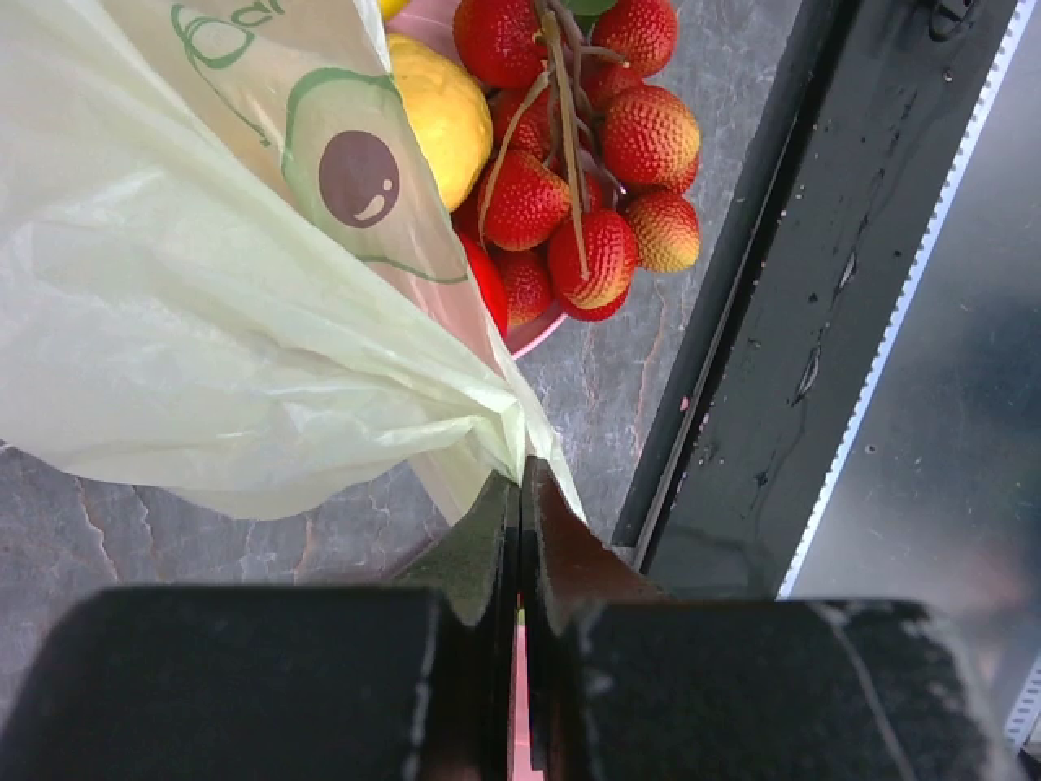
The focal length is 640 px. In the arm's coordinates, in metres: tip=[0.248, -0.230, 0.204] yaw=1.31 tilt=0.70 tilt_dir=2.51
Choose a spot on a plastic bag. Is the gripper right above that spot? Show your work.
Plastic bag: pixel (225, 228)
Where the gripper would land: (417, 344)
Gap right in the picture ≈ -0.064 m
Gap up in the picture ≈ 0.056 m
Picture right, in the arm's axes = (cos(yaw), sin(yaw)) = (cos(1.31), sin(1.31)) = (0.258, 0.966)
Picture up, in the arm's axes = (-sin(yaw), cos(yaw)) = (-0.966, 0.258)
Move = gap right · picture right + gap up · picture up = -0.064 · (0.258, 0.966) + 0.056 · (-0.966, 0.258) = (-0.071, -0.047) m
Goal = tip + move = (0.248, -0.230) + (-0.071, -0.047) = (0.177, -0.277) m
Length of the move = √((-0.071)² + (-0.047)²) = 0.085 m
Lined up (within 0.02 m)? 0.085 ≥ 0.02, so no
